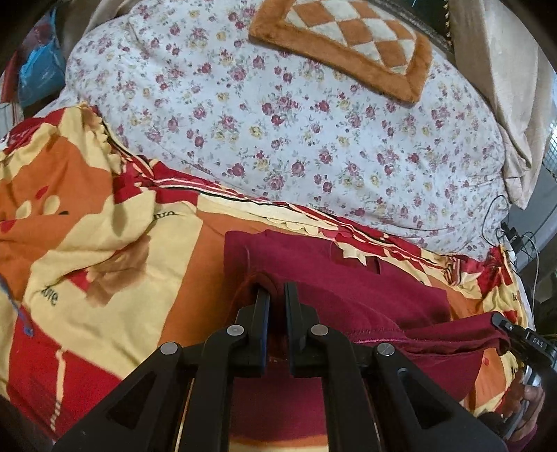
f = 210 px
### Find the distance between the point at <268, 177> and the camera.
391 mm

### Check: the floral quilt located at <296, 122> nearer than 200 mm to camera? True or false?
false

### In this photo, does the dark red garment located at <348, 278> lie less than 530 mm from the point the shot was taken from? True or false?
true

### Work out how far the point at <190, 306> is from the camera's viewpoint.
214 mm

### For the point at <324, 358> and the point at <291, 52>, whose distance to the camera is larger?
the point at <291, 52>

### Quick one: depth of the point at <224, 113>?
351 mm

### So how far is the floral quilt located at <296, 122> from the point at <224, 113>?
138 mm

